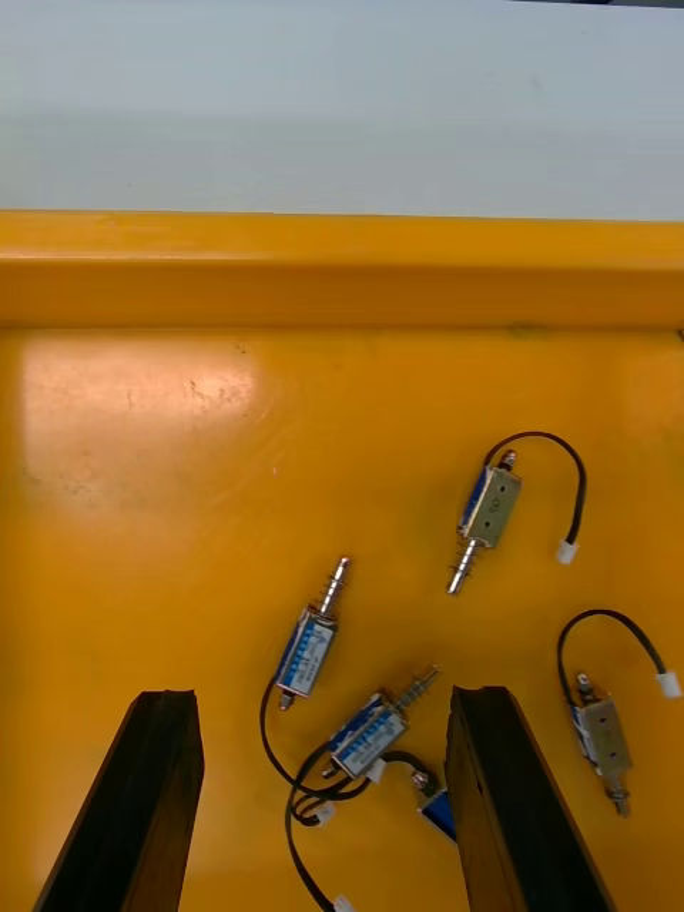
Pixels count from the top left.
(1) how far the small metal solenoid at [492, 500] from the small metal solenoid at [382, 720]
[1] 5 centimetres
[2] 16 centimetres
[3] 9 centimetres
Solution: 3
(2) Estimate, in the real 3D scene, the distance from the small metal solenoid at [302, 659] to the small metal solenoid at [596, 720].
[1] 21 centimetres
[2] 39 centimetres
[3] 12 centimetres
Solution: 3
